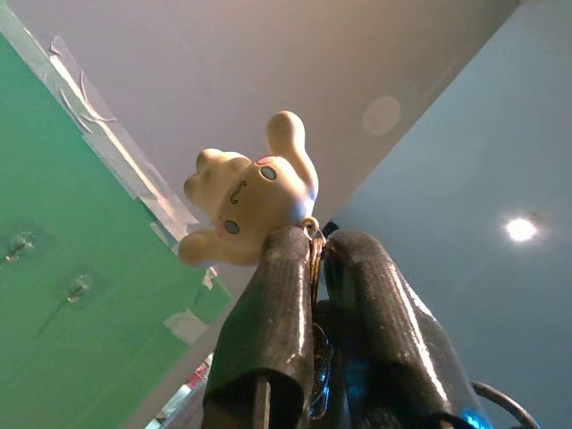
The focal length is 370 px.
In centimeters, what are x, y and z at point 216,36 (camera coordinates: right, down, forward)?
(-10.7, -26.8, 53.8)

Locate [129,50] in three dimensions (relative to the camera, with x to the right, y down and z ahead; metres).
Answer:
(-0.203, -0.211, 0.458)

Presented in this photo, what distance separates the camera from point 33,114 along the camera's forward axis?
401 millimetres

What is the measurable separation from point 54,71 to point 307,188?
42.4 cm

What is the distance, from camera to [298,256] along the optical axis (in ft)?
0.26

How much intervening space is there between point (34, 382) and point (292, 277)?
0.56m

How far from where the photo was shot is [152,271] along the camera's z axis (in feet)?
1.83

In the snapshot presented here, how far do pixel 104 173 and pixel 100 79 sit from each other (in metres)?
0.12

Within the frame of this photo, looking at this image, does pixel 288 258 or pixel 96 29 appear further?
pixel 96 29

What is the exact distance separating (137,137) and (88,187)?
3.59 inches

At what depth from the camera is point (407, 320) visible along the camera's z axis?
0.06m

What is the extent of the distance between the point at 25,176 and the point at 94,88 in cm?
13.1

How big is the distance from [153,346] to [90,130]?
0.36 meters

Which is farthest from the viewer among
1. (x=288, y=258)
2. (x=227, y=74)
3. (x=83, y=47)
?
(x=227, y=74)

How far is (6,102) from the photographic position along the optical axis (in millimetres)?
381

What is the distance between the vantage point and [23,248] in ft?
1.39

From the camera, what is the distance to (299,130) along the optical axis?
0.13 m

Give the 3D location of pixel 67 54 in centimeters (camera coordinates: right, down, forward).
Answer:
(-25.2, -18.4, 41.1)

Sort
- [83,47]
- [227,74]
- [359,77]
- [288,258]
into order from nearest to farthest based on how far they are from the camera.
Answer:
[288,258], [83,47], [227,74], [359,77]

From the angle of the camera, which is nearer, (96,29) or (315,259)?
(315,259)

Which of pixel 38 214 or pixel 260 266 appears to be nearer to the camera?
pixel 260 266

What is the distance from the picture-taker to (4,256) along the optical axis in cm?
41.0

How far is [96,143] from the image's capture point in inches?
17.95
